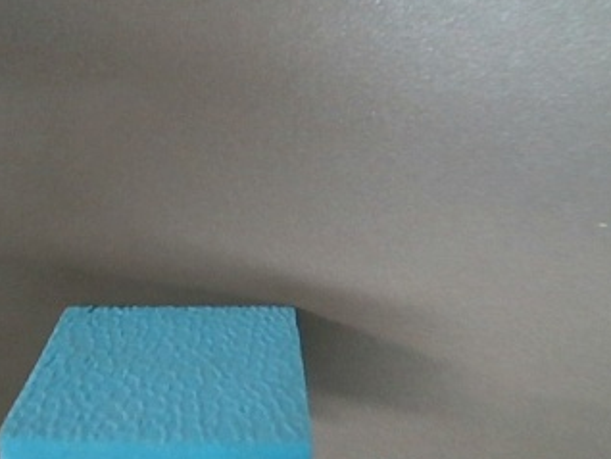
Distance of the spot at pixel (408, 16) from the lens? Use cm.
Roughly 16.6 centimetres.
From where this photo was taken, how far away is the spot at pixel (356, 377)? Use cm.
Roughly 19.6 centimetres.
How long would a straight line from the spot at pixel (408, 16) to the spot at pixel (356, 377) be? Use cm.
Roughly 9.1 centimetres.
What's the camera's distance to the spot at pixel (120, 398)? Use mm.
Roughly 146 millimetres.
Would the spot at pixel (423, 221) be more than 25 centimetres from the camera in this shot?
No.
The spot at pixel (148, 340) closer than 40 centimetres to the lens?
Yes.
